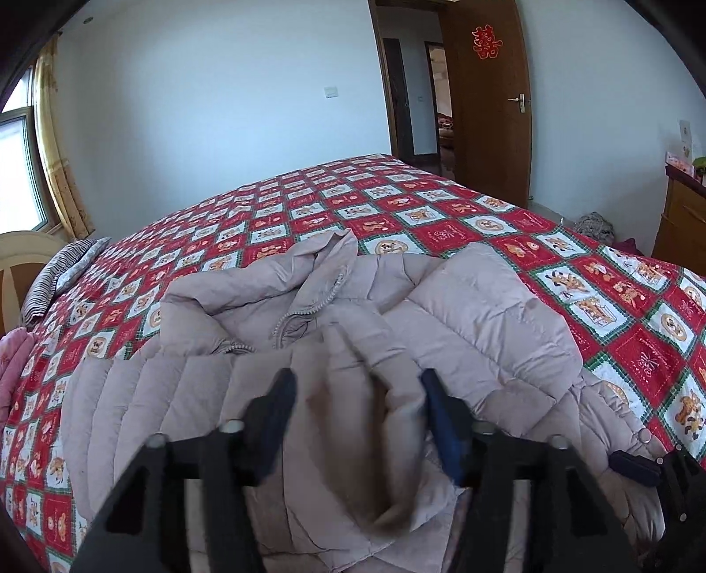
Prompt: Pick the farther one: the bedspread @ column 397, row 212 or the spot at pixel column 200, row 114.
Response: The spot at pixel column 200, row 114.

Prompt: When you look at this picture and think about how far things are from the camera, which would you say is nearer, the spot at pixel column 271, row 150 or the spot at pixel column 360, row 176?
Response: The spot at pixel column 360, row 176.

Prompt: Which has the lower depth value, the spot at pixel column 497, row 238 or the spot at pixel column 359, row 191?
Response: The spot at pixel column 497, row 238.

Prompt: What's the distance to the spot at pixel column 167, row 239 from the camera position?
Response: 0.694 metres.

Prompt: Camera distance of the spot at pixel column 294, row 442?
Response: 0.145 metres.

